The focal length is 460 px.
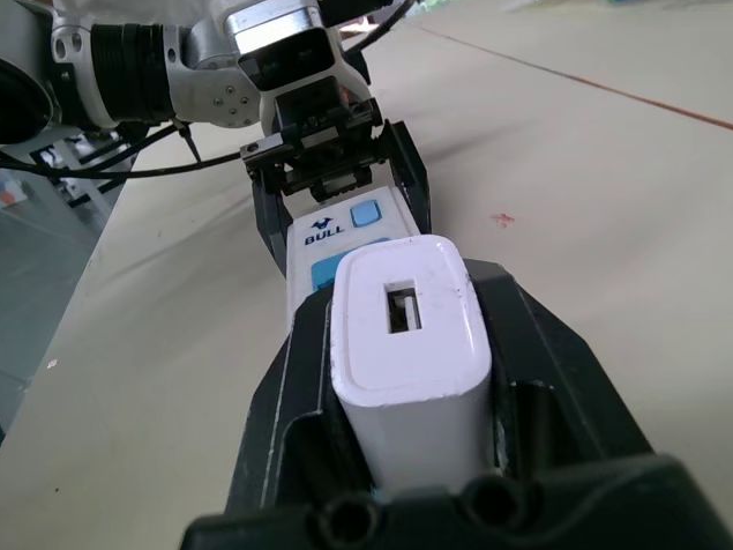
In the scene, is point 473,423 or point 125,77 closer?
point 473,423

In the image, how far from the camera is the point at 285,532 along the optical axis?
0.181ft

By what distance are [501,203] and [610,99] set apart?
12.8cm

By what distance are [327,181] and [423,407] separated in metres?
0.191

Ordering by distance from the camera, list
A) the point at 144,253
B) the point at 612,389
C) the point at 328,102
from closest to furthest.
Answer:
the point at 612,389 → the point at 328,102 → the point at 144,253

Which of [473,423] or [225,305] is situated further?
[225,305]

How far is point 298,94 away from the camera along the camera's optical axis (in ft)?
0.692

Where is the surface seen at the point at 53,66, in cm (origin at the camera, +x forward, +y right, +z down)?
(25.6, -17.9, -12.0)

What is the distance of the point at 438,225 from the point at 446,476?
16.0 centimetres

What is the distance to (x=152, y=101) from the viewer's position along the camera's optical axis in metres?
0.271

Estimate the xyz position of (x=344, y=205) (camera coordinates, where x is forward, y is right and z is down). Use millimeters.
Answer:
(203, -10, -31)

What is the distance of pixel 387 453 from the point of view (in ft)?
0.219

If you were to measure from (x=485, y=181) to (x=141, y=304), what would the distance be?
208mm

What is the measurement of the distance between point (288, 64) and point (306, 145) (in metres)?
0.038

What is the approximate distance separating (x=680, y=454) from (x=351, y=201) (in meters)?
0.146

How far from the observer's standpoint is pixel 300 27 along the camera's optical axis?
0.175 meters

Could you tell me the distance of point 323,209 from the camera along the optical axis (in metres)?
0.204

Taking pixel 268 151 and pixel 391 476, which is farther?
pixel 268 151

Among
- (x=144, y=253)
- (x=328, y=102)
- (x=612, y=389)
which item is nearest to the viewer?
(x=612, y=389)

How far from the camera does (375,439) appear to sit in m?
0.065

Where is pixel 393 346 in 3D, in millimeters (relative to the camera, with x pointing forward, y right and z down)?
(67, 4, 10)

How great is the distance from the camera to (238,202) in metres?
0.339

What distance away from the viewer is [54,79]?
258 millimetres
